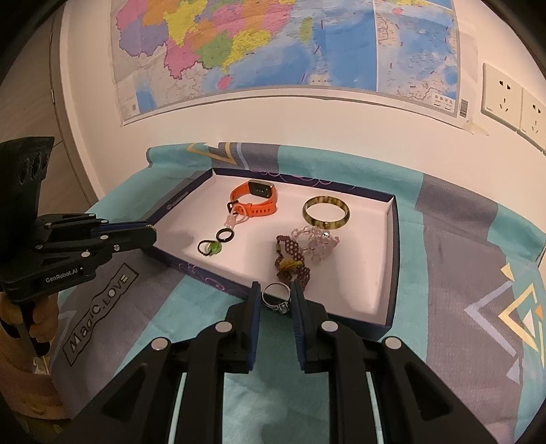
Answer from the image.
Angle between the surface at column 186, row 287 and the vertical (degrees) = 90
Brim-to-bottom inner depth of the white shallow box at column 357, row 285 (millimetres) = 28
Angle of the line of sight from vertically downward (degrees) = 50
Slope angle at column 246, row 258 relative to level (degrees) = 1
